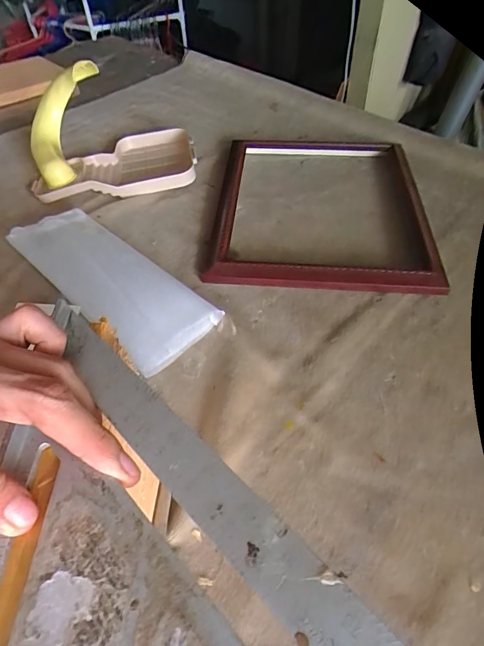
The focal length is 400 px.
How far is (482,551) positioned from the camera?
27.8 cm

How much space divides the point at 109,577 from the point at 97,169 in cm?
55.5

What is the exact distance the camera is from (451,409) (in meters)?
0.35

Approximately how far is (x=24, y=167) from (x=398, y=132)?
1.884 feet

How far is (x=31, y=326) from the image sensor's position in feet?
0.62

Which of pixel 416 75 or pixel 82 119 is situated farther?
pixel 416 75

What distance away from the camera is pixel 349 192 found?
0.55 meters

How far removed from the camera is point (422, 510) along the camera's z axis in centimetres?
29.5

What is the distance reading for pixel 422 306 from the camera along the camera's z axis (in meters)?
0.42

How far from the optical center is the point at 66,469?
0.570 feet

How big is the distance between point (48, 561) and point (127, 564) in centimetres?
3.1

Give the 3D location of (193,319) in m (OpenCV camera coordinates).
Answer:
(-0.046, -0.004, 0.383)

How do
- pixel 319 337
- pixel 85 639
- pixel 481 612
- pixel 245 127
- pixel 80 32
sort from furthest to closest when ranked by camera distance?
pixel 80 32
pixel 245 127
pixel 319 337
pixel 481 612
pixel 85 639

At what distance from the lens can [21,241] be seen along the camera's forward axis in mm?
462

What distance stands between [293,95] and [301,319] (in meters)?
0.51

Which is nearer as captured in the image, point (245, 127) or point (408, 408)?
point (408, 408)

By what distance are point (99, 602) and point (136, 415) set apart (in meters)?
0.07

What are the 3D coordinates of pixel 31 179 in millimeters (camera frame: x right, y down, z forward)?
(-299, -204, 570)

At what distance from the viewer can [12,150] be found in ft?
2.05

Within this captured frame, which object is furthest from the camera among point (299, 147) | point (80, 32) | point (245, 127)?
point (80, 32)

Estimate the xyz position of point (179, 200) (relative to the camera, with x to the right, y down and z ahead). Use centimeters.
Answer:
(-8.5, -16.8, 54.9)

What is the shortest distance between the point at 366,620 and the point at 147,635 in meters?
0.07

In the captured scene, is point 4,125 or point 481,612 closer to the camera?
point 481,612
